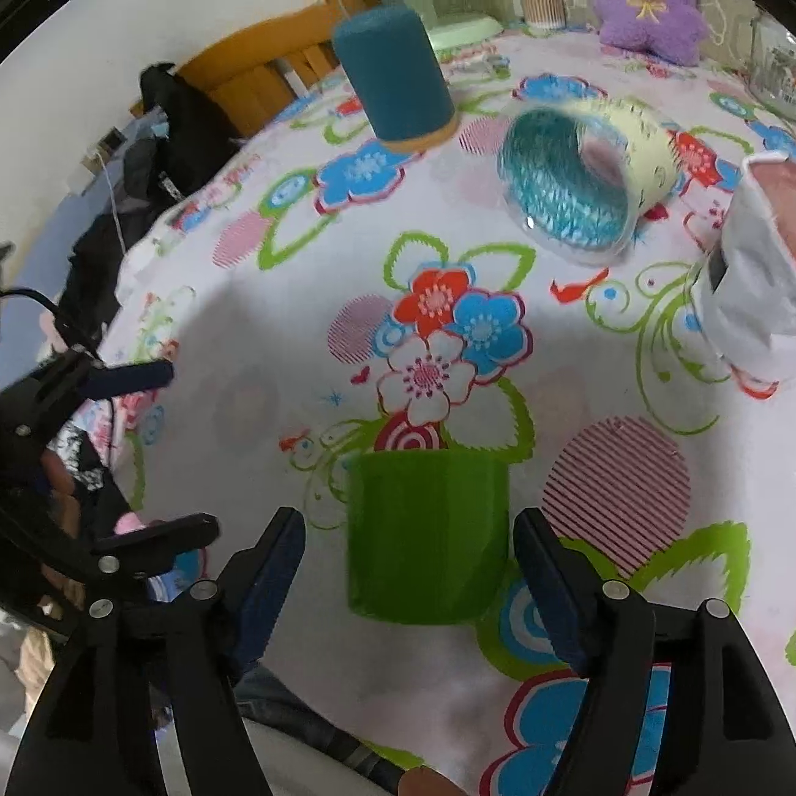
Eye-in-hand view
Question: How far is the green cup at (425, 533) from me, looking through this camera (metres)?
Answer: 0.092 metres

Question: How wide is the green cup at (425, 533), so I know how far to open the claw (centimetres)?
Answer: 4.6 centimetres

